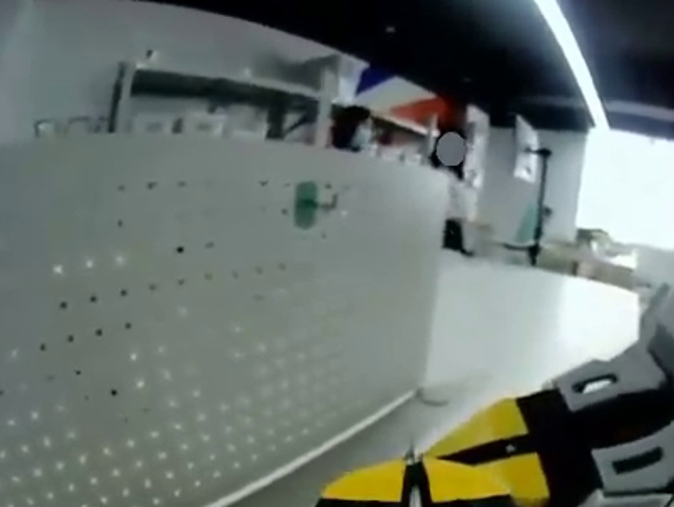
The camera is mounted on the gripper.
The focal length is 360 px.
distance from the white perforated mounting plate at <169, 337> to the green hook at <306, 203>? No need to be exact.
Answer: Roughly 177 mm.
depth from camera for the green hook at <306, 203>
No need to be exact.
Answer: Roughly 346 mm.
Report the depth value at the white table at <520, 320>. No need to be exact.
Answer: Roughly 940 mm.
